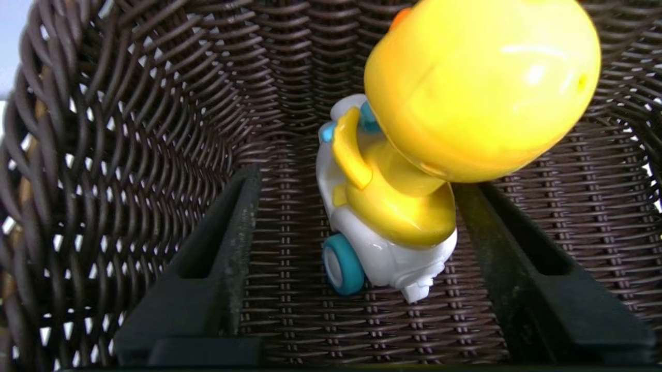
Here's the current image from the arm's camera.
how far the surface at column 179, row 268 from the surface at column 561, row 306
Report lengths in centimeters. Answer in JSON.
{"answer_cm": 8.5}
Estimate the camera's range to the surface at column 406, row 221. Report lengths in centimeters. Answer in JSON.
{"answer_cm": 11.2}
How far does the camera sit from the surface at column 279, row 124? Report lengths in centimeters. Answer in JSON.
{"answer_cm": 19.0}
